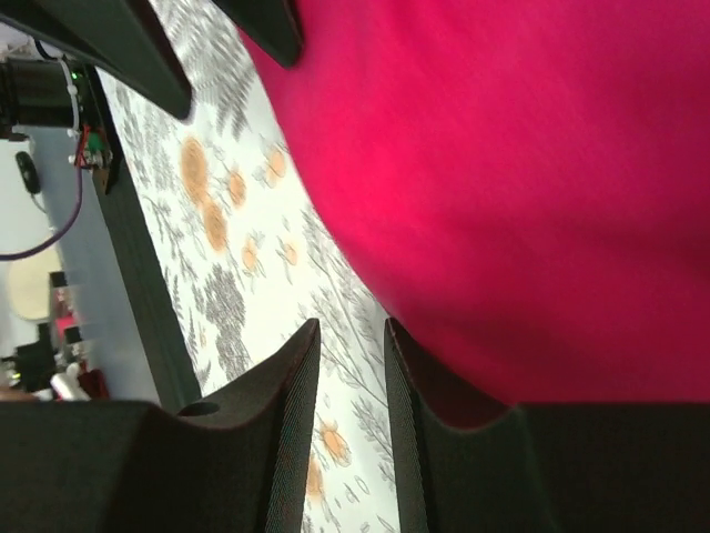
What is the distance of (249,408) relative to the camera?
0.244 ft

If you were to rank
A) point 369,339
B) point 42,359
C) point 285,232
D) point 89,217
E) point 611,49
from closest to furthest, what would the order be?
point 611,49 → point 369,339 → point 285,232 → point 89,217 → point 42,359

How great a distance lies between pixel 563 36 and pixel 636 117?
0.023 m

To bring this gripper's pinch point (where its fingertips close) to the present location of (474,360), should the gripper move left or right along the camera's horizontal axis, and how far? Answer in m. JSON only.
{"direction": "right", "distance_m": 0.037}

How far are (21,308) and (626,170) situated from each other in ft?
7.439

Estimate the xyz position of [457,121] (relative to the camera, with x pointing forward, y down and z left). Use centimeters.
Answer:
(11.4, -3.9, -2.7)

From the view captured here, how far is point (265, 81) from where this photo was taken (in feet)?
0.603

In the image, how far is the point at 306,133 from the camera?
0.160m

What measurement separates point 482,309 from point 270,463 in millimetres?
75

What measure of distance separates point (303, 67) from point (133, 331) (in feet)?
1.279

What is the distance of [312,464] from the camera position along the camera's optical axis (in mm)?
222

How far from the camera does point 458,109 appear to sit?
0.371ft

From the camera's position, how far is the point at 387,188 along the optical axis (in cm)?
13.4

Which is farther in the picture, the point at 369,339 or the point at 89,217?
the point at 89,217

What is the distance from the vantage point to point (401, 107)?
0.412 feet

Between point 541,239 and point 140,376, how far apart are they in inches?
18.46

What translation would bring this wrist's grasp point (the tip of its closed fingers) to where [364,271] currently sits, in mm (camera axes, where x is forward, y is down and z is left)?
(1, -19, -4)

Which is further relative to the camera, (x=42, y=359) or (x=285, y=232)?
(x=42, y=359)

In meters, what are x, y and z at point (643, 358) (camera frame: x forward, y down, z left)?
(0.097, 0.019, -0.065)

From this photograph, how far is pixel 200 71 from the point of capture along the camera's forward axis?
0.243 meters

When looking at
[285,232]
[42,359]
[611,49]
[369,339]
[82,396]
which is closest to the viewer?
[611,49]

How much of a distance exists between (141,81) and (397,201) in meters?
0.084

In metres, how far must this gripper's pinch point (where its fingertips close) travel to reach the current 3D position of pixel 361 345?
0.030

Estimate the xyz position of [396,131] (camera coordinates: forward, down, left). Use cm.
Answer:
(12.8, -4.1, -1.2)

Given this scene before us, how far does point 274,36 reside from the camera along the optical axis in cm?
15.3

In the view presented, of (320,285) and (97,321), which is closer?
(320,285)

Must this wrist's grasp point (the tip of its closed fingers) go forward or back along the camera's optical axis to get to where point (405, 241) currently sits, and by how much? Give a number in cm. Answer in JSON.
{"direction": "back", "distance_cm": 1.8}
